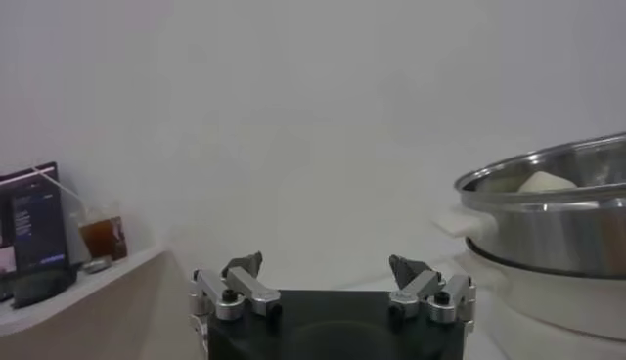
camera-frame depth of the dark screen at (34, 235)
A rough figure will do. About 0.75 meters from the camera.
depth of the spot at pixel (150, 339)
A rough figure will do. About 0.79 meters from the camera.
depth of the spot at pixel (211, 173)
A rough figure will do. About 0.74 meters from the camera.
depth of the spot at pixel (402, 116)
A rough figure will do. About 0.70 meters from the camera.
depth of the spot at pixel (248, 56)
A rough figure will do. About 0.71 meters from the camera.
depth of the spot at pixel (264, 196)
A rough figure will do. About 0.73 meters from the camera.
